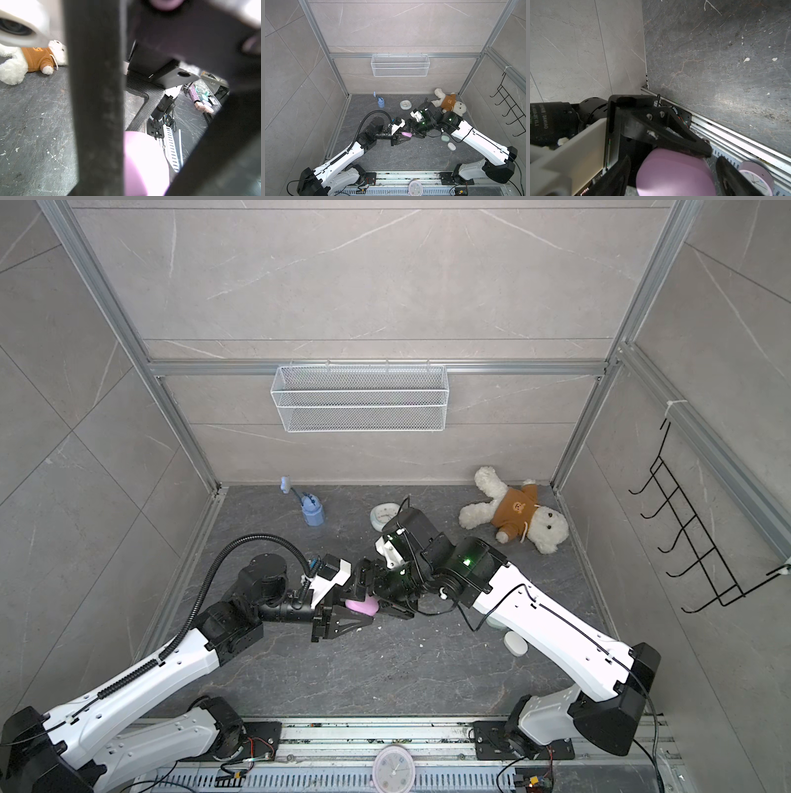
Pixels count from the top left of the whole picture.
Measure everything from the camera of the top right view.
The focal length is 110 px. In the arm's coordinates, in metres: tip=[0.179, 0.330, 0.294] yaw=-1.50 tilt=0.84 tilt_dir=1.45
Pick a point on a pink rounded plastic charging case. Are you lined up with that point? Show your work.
Pink rounded plastic charging case: at (674, 171)
Going straight down, the gripper lands at: (672, 161)
Gap right in the picture ≈ 0.011 m
Gap up in the picture ≈ 0.005 m, ignoring height (the point only appears below the landing spot because of the viewpoint)
Picture right, in the arm's axes = (cos(yaw), sin(yaw)) = (cos(-1.50), sin(-1.50)) = (0.071, -0.997)
Picture up, in the arm's axes = (-sin(yaw), cos(yaw)) = (0.997, 0.071)
Move = gap right · picture right + gap up · picture up = 0.011 · (0.071, -0.997) + 0.005 · (0.997, 0.071) = (0.006, -0.011) m
New position = tip + move = (0.179, 0.330) + (0.006, -0.011) = (0.185, 0.319) m
Distance to move = √(0.006² + (-0.011)²) = 0.013 m
Lined up (within 0.02 m)? 0.013 < 0.02, so yes
